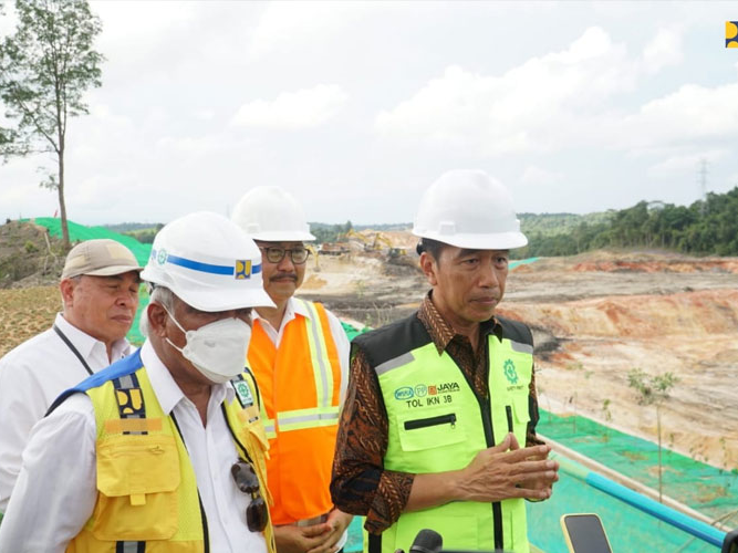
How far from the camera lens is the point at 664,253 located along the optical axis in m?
36.4

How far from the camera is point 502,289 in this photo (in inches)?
83.9

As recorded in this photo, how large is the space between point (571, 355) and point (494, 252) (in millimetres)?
14556

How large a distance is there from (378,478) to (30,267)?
30.1 m

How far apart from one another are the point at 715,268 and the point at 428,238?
1260 inches

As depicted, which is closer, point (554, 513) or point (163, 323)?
point (163, 323)

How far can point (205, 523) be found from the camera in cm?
158

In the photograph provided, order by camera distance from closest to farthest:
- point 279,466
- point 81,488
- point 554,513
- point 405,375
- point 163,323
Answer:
1. point 81,488
2. point 163,323
3. point 405,375
4. point 279,466
5. point 554,513

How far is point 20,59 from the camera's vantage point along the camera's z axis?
23357 millimetres

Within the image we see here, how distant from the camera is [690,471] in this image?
8479 mm

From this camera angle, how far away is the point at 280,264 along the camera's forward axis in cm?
283

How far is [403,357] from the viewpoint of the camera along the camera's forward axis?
2071mm

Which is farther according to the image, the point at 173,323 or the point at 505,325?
the point at 505,325

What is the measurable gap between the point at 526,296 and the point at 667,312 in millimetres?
5051

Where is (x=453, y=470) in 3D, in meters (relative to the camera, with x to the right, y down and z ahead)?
(0.26, 0.61, 1.98)

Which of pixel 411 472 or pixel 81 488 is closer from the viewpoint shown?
pixel 81 488

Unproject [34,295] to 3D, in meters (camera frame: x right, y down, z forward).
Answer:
(-9.98, 0.58, 18.58)

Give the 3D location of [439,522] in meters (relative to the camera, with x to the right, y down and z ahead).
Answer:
(0.22, 0.77, 1.97)

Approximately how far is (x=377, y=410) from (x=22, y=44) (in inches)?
1052

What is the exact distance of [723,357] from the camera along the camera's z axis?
1570 cm

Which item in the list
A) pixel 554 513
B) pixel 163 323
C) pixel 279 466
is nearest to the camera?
pixel 163 323

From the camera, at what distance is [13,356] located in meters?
2.40

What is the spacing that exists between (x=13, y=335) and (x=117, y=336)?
13.4 meters
